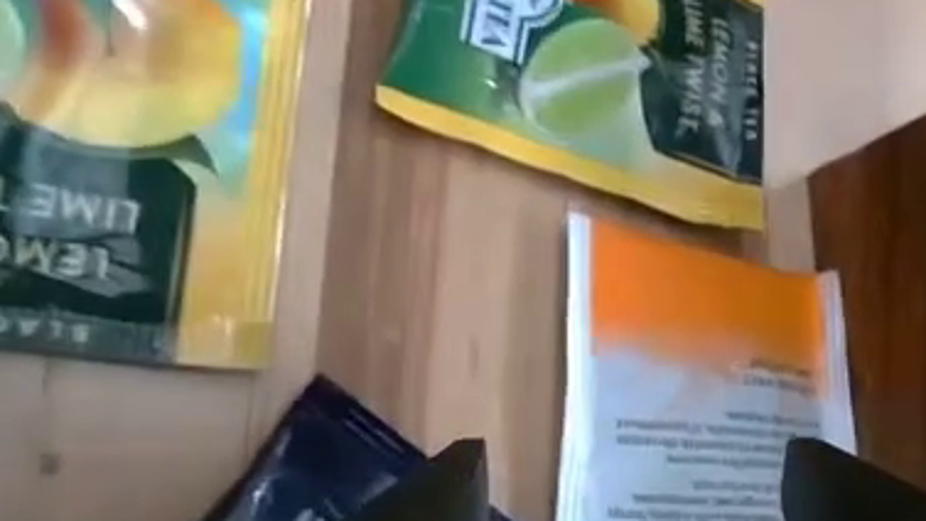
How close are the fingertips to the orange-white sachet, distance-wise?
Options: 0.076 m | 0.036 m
0.036 m
